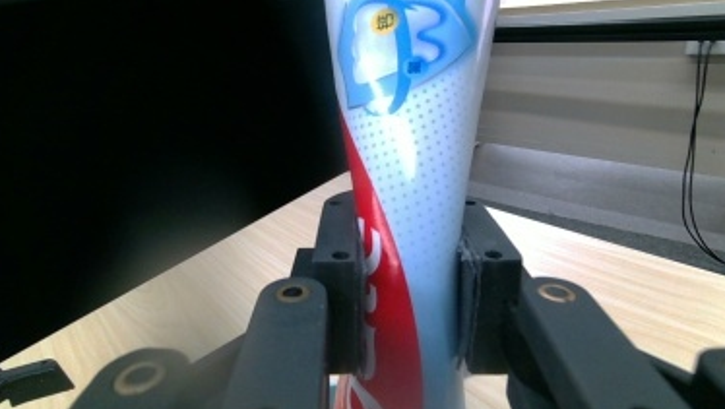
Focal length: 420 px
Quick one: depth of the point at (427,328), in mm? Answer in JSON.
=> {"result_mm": 85}
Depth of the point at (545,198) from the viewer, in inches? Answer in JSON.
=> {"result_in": 60.7}
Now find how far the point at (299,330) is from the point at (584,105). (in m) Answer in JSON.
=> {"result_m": 1.453}
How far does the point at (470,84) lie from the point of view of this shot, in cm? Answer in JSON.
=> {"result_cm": 8.0}
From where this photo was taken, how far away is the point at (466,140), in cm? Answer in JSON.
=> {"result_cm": 8.3}
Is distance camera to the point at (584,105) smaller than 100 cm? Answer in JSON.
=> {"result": false}
